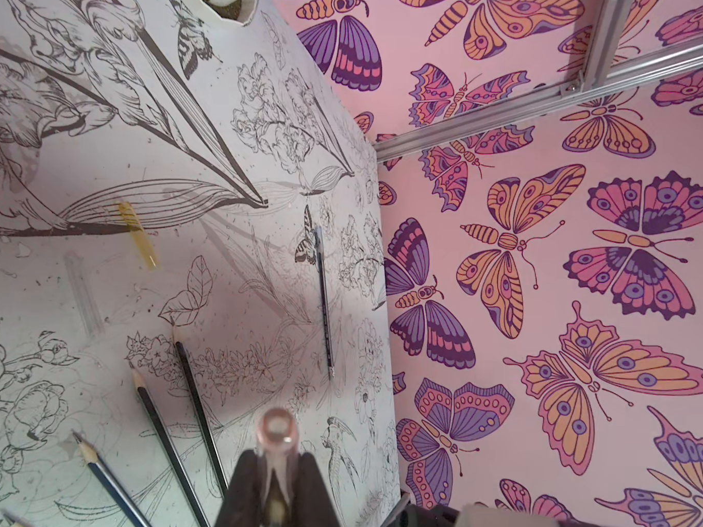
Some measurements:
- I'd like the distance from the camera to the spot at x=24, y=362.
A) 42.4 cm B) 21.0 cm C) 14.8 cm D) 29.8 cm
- C) 14.8 cm
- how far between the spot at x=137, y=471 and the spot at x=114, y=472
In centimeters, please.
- 1.7 cm.
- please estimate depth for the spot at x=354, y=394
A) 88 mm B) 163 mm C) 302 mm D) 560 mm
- D) 560 mm
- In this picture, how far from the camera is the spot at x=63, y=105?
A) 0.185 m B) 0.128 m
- A) 0.185 m
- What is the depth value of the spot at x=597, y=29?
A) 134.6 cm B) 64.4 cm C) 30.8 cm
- B) 64.4 cm
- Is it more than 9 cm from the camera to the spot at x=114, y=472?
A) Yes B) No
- A) Yes
